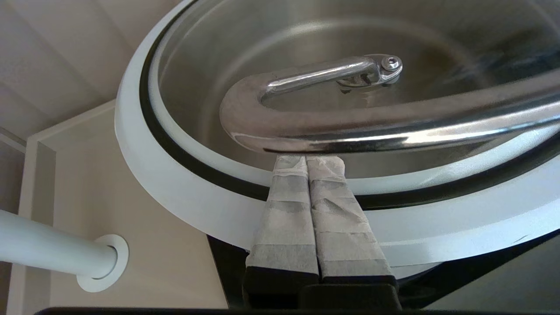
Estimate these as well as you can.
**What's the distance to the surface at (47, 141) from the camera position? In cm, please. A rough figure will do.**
38

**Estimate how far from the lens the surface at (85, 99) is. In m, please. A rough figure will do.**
0.39

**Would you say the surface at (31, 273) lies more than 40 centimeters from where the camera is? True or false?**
false

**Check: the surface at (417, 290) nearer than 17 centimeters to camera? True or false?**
false

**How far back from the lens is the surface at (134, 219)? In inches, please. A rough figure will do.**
12

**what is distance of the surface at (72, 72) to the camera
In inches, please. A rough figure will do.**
14

